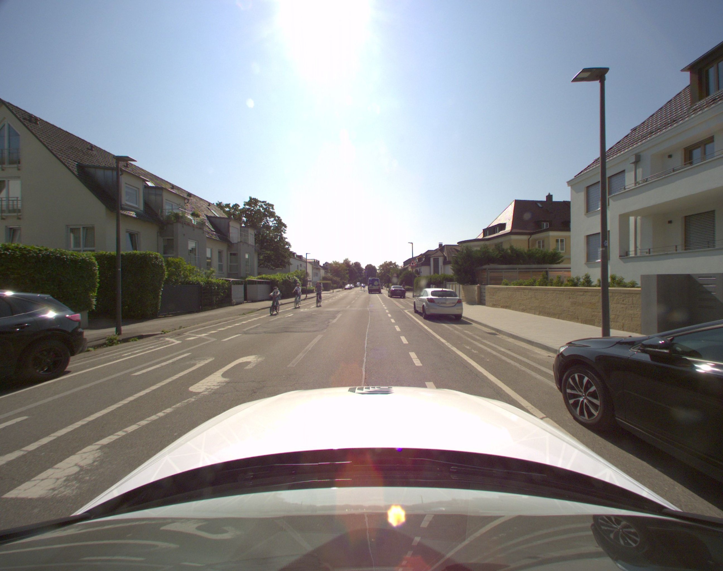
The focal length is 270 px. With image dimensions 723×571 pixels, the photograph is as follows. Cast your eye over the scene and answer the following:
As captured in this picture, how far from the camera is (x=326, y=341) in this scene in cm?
713

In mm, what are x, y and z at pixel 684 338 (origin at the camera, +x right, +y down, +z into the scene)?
(2625, 447, 2235)

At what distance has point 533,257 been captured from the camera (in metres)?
20.8

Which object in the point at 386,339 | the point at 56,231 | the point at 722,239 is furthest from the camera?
the point at 56,231

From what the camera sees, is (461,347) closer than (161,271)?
Yes

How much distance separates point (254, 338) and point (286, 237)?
40364 mm

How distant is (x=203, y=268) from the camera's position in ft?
75.1

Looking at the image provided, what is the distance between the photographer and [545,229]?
29.0 meters

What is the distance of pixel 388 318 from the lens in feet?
39.3

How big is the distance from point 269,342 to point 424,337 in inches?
169

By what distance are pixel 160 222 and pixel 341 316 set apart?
53.9ft

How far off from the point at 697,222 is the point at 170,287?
25066mm

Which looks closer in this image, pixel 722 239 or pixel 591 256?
pixel 722 239

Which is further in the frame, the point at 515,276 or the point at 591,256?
the point at 515,276

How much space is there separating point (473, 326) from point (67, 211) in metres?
23.3

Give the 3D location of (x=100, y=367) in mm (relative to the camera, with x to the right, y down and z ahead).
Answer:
(-5296, 1636, 5393)

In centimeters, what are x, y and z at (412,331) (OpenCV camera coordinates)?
(148, 150, 868)

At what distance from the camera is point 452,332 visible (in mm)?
8662

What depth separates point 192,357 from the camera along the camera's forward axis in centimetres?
601

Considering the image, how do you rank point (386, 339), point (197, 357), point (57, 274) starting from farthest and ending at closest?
1. point (57, 274)
2. point (386, 339)
3. point (197, 357)

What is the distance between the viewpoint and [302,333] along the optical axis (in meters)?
8.48

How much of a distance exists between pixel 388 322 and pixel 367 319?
121cm

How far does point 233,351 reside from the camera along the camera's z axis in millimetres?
6388
